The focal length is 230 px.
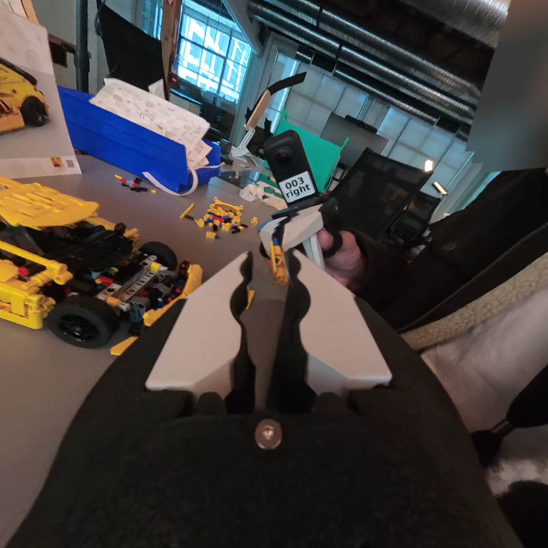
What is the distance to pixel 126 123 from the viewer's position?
0.444 m

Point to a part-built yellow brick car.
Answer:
(74, 281)

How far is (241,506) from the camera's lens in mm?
40

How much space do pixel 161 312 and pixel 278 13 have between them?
22.049 feet

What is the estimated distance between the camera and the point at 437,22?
11.113ft

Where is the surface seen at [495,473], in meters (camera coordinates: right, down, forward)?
(0.176, 0.159, 0.183)

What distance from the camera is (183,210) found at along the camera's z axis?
445 millimetres

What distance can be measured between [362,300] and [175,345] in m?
0.072

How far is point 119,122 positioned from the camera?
44.5 centimetres

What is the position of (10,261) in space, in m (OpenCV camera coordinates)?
(-0.186, -0.009, 0.162)

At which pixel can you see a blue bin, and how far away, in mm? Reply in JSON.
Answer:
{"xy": [128, 142], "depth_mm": 464}

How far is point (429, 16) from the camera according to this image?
3.368 metres

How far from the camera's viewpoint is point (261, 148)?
2624mm

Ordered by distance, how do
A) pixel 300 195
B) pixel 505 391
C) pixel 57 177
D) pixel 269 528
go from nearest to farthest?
pixel 269 528 < pixel 505 391 < pixel 300 195 < pixel 57 177

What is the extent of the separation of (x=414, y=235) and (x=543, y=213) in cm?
353.4

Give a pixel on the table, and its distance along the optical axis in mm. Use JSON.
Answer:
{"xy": [74, 400], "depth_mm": 150}

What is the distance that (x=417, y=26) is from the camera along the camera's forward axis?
357.4 cm

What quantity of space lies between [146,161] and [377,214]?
1052 millimetres

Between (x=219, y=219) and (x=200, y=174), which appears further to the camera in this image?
(x=200, y=174)

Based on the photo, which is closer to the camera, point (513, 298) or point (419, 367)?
point (419, 367)
